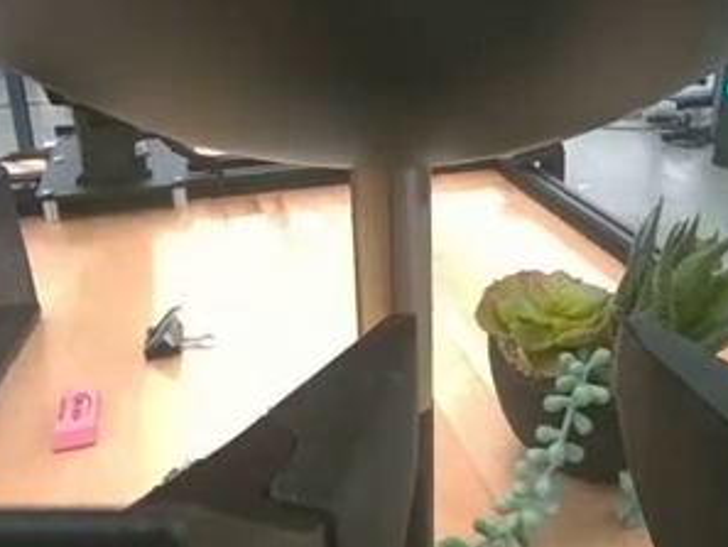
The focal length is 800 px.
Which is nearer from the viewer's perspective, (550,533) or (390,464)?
(390,464)

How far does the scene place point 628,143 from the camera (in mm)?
3572

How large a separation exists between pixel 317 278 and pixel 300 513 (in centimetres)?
53.9

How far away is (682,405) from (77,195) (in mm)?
706

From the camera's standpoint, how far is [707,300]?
336mm

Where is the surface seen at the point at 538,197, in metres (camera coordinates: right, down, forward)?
(0.166, -0.072, 0.743)

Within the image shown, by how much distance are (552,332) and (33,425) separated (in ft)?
0.903

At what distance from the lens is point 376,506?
80 millimetres

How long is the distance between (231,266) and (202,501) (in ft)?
1.868

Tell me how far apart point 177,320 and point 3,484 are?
6.43 inches

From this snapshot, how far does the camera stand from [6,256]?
0.534 meters

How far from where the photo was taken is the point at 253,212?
2.400 ft

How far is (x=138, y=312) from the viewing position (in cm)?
55.6

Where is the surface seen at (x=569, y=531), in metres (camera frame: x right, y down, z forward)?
(0.090, 0.111, 0.341)

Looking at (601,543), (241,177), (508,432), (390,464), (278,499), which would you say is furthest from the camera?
(241,177)

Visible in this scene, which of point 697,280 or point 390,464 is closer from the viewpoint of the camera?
point 390,464

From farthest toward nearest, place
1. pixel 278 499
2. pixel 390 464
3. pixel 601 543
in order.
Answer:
pixel 601 543, pixel 390 464, pixel 278 499

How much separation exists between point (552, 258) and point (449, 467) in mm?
275

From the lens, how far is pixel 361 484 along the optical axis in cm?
7.3

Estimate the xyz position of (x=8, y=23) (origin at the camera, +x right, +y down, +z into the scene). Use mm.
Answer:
(-36, -26, 85)

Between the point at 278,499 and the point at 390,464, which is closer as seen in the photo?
the point at 278,499

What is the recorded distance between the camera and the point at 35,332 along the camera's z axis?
1.763 ft

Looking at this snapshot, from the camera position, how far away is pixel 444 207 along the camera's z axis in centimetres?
73.4
